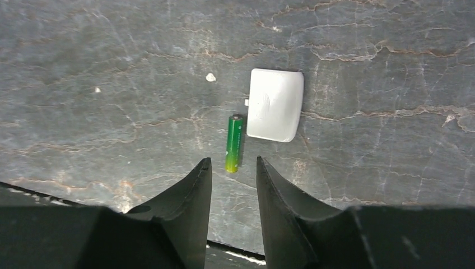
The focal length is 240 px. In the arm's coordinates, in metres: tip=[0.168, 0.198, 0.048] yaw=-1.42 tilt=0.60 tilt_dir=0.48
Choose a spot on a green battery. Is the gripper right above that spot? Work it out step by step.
Green battery: pixel (234, 127)
Where the gripper would land: (245, 141)
Error right in the picture ≈ -0.007 m
Error up in the picture ≈ 0.012 m
Picture right, in the arm's axes = (cos(yaw), sin(yaw)) = (cos(-1.42), sin(-1.42)) = (0.150, -0.989)
Picture up, in the arm's axes = (-sin(yaw), cos(yaw)) = (0.989, 0.150)
Move = error right × picture right + error up × picture up = -0.007 × (0.150, -0.989) + 0.012 × (0.989, 0.150) = (0.011, 0.009) m
New position = tip + move = (0.168, 0.198) + (0.011, 0.009) = (0.179, 0.207) m
Distance to move = √(0.011² + 0.009²) = 0.014 m
Lined up (within 0.02 m)? 0.014 < 0.02, so yes
